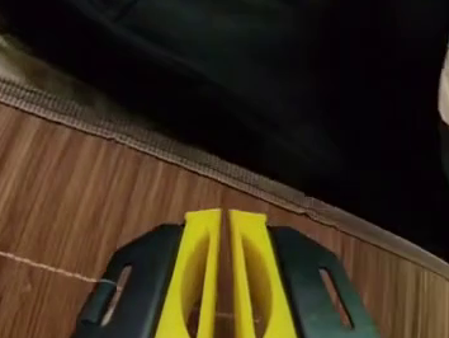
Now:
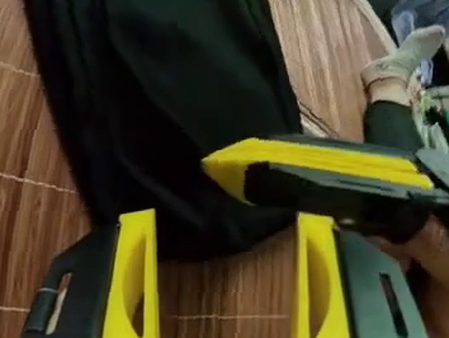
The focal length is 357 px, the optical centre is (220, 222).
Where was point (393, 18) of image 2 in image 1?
out of view
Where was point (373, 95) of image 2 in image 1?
out of view
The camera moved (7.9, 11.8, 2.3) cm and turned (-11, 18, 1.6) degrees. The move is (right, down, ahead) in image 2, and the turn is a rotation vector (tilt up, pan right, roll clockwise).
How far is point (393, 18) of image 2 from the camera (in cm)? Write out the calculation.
Same point in image 1: out of view, so can't triangulate
Depth by eye ≈ 185.5 cm
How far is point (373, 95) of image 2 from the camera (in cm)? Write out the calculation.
Same point in image 1: out of view, so can't triangulate
Depth by eye ≈ 87.9 cm
